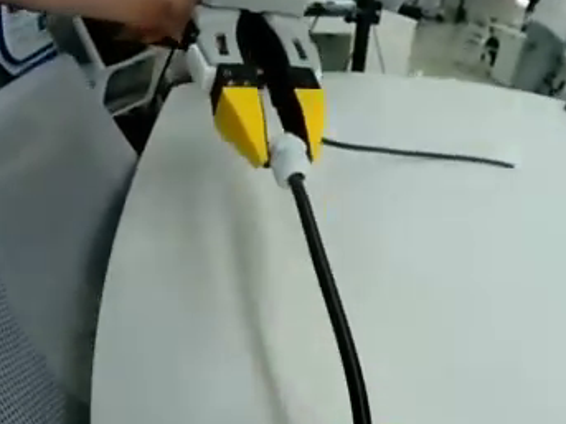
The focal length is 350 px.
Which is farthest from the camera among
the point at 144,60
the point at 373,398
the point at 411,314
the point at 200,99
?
the point at 144,60

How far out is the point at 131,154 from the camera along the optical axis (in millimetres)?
406

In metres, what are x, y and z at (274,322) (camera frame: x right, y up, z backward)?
(-0.006, -0.070, -0.215)

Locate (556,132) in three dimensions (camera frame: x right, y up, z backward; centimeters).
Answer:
(51.1, 17.7, -51.1)

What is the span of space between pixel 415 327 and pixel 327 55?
214.9 centimetres

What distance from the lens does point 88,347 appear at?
228mm

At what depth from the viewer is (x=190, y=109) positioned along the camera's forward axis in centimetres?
51.1

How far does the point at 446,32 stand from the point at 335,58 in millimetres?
3662

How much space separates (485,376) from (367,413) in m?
0.122

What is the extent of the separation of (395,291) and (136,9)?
0.324 m

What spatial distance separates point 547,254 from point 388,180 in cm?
17.5

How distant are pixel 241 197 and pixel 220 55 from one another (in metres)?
0.151

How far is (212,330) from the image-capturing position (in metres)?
0.211

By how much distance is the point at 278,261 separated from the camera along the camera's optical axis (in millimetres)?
258

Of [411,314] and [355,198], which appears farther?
[355,198]

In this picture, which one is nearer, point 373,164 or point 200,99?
point 373,164

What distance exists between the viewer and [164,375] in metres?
0.187

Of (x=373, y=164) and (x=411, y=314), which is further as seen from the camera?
(x=373, y=164)

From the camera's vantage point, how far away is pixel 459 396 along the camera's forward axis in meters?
0.164

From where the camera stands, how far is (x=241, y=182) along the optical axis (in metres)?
0.343

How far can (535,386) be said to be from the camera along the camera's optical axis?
0.521ft

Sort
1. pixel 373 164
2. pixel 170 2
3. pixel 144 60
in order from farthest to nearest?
pixel 144 60 → pixel 373 164 → pixel 170 2

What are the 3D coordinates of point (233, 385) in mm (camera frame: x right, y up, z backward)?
(-32, -97, -182)
